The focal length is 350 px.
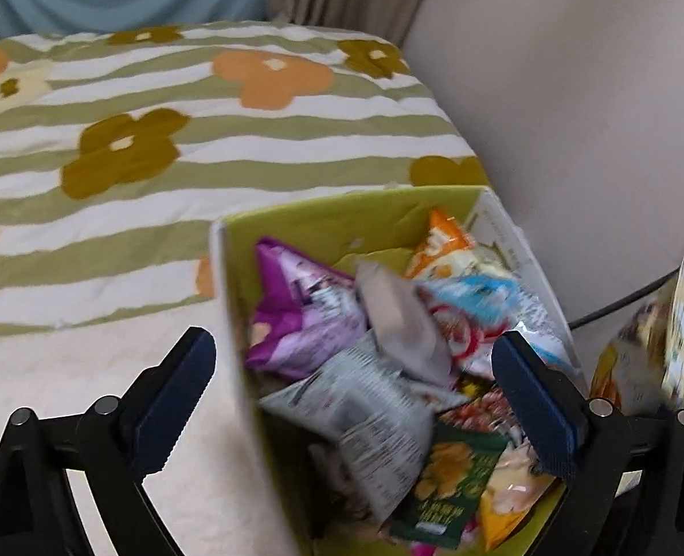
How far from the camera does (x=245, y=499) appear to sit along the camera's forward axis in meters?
0.254

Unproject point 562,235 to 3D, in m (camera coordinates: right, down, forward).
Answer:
(0.548, -0.092, 0.754)

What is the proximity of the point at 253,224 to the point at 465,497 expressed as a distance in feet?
0.776

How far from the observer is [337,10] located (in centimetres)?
102.8

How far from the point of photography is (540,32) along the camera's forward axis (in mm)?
628

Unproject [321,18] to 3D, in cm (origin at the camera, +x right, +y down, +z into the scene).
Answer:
(-8.3, -93.5, 103.5)

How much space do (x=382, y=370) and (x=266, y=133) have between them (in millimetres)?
613

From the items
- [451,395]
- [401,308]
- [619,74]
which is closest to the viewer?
[451,395]

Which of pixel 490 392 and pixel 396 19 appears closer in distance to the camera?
pixel 490 392

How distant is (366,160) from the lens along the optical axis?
713 mm

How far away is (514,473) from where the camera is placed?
0.190m

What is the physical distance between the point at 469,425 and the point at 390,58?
1060 millimetres

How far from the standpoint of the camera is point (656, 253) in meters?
0.525

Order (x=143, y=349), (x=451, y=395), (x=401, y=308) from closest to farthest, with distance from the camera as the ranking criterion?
1. (x=451, y=395)
2. (x=401, y=308)
3. (x=143, y=349)

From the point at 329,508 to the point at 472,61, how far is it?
1.116m

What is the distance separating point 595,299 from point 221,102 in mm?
978

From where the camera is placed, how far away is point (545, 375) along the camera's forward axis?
0.266ft

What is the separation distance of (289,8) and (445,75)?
581mm

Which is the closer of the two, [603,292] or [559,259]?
[603,292]

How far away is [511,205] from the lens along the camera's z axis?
0.887m

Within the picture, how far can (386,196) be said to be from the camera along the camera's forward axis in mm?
276

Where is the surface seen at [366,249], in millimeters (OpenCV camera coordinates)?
(22, -27, 328)
